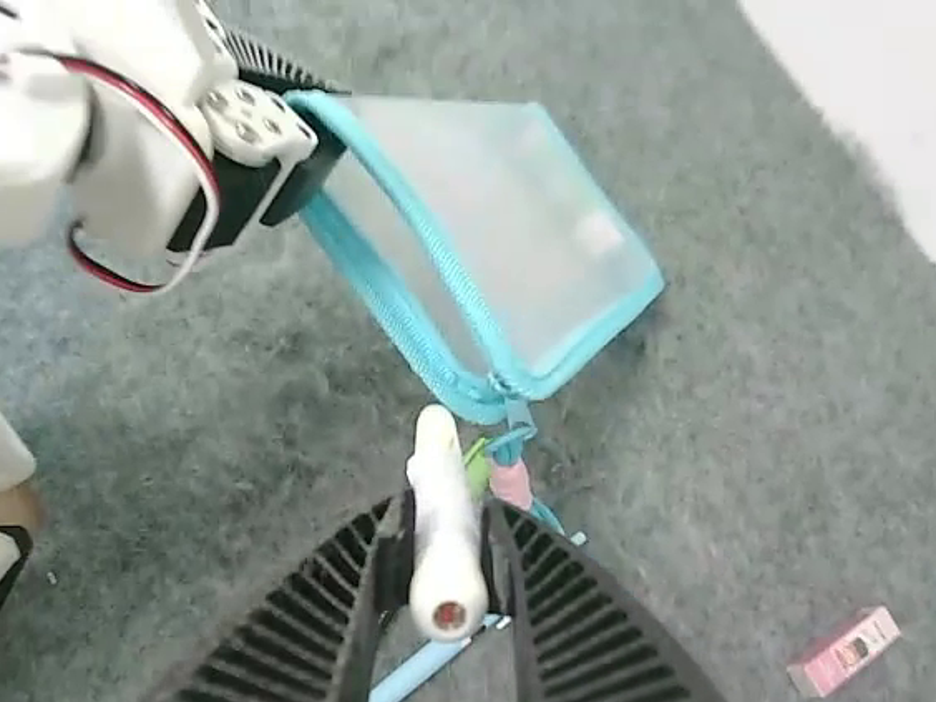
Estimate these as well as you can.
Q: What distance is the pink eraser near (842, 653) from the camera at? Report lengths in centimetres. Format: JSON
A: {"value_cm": 37.1}
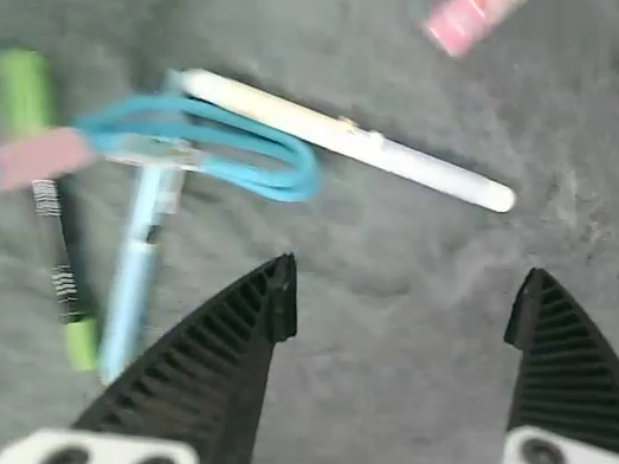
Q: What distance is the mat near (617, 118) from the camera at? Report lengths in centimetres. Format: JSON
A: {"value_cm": 22.6}
